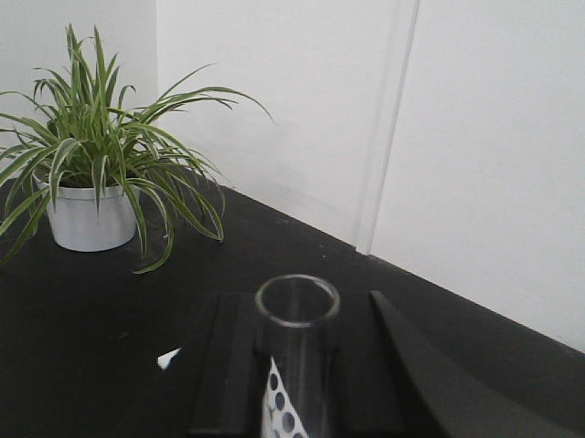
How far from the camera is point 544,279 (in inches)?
28.06

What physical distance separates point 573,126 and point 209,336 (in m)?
0.70

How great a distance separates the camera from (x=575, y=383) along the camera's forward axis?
636 millimetres

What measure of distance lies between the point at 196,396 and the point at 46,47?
115.0cm

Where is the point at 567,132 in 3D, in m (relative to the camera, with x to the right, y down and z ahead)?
(0.391, -0.101, 0.645)

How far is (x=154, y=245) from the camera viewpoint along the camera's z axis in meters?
0.85

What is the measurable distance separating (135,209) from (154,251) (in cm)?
18.9

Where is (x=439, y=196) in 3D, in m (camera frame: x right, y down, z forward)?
(0.259, -0.012, 0.793)

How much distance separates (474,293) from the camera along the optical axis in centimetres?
79.3

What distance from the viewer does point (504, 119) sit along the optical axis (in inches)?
27.37

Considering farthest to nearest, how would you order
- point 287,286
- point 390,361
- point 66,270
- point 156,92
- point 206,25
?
point 156,92 → point 206,25 → point 66,270 → point 287,286 → point 390,361

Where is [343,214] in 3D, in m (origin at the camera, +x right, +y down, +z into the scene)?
(0.108, 0.023, 0.938)

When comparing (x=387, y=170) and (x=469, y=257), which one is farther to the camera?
(x=387, y=170)

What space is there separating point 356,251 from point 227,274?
278mm

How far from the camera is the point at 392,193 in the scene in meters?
0.85

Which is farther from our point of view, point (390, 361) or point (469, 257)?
point (469, 257)

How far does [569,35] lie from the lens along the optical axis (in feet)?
2.02

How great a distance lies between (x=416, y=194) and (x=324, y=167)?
20.6 centimetres

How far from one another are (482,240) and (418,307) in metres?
0.15

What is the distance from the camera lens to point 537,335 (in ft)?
2.40

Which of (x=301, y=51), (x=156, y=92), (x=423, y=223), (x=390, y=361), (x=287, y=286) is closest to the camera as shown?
(x=390, y=361)

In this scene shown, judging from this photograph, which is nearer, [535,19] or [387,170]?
[535,19]

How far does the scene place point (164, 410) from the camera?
7.3 centimetres
